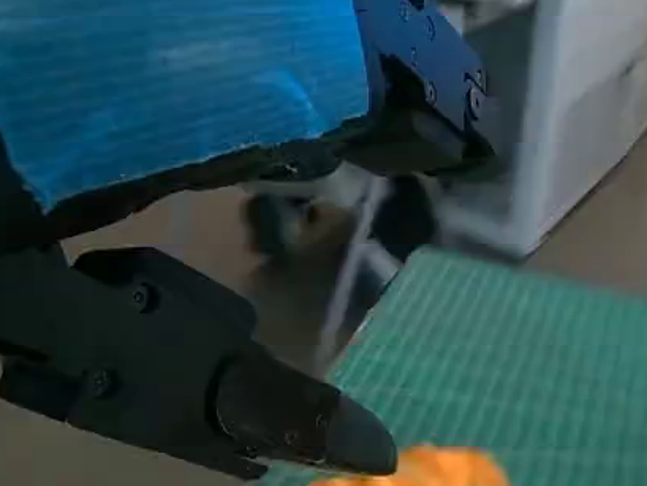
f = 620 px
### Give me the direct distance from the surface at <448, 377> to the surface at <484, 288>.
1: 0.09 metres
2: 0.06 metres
1

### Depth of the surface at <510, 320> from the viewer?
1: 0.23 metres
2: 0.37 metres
2

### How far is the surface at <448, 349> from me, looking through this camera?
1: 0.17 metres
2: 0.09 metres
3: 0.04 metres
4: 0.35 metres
4

